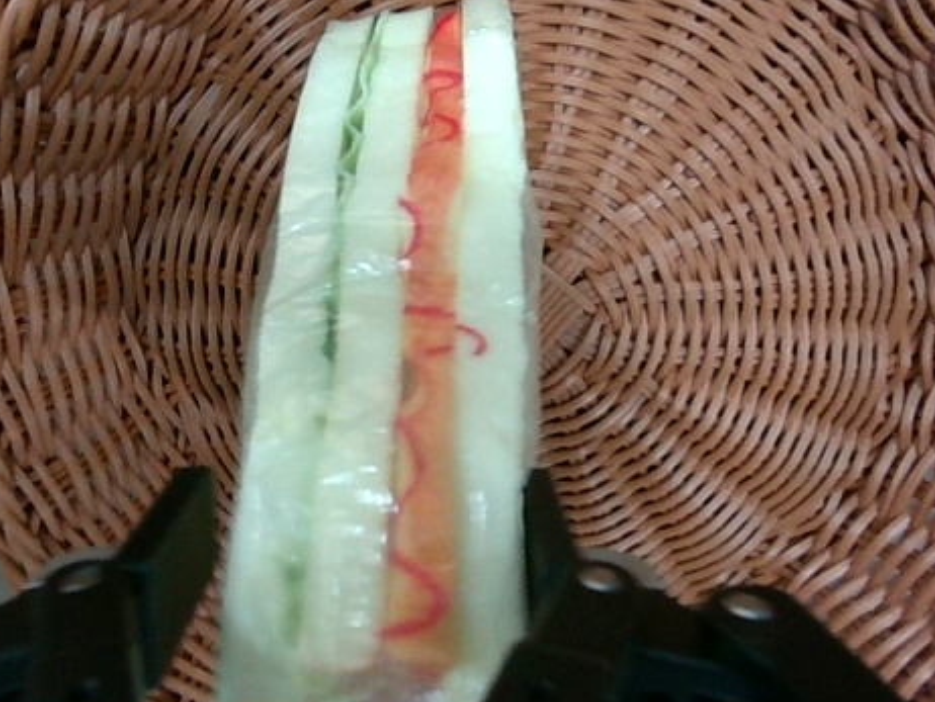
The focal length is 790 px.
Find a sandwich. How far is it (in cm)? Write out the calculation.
Pixel: (391, 280)
Edge pixels: (250, 352), (535, 367)
Size in the image = sqrt((535 - 250)^2 + (367 - 352)^2) = 285 px
Actual size: about 5.2 cm
Depth = focal length * actual size / size in the image = 790 * 5.2 / 285 = 14.4 cm
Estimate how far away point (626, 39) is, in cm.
20.2
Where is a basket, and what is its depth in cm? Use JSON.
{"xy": [784, 158], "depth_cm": 20.4}
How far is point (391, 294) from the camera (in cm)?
14.4
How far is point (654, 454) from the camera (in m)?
0.224
